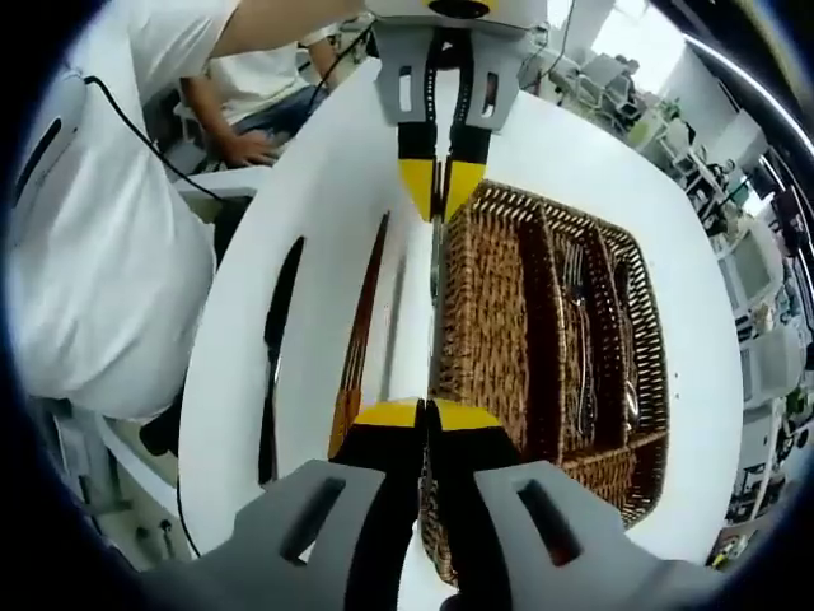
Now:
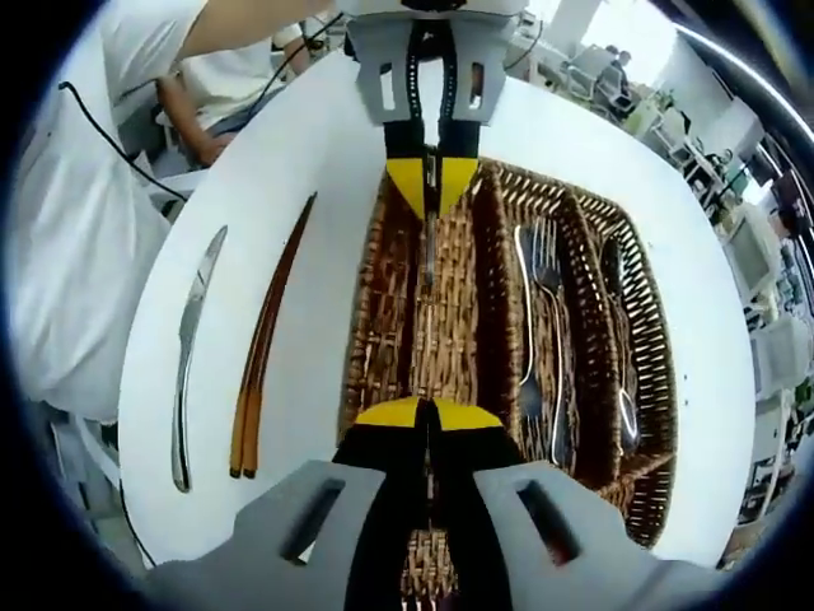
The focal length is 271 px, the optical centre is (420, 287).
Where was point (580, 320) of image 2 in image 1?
[598, 326]
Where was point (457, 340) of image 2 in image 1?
[514, 340]
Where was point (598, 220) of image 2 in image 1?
[612, 245]
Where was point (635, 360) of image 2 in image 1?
[636, 358]
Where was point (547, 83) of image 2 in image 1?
[556, 90]
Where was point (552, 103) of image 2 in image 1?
[570, 124]
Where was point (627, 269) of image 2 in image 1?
[633, 285]
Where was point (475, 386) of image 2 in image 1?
[527, 375]
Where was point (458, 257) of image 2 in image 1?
[510, 275]
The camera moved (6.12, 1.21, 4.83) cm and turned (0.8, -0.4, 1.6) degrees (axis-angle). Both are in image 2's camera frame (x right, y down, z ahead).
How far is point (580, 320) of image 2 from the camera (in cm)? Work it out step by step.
In image 1: (598, 326)
Lens distortion: too large to triangulate
Depth by eye ≈ 18.6 cm
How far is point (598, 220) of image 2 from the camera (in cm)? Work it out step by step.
In image 1: (612, 245)
Lens distortion: too large to triangulate
Depth by eye ≈ 23.3 cm
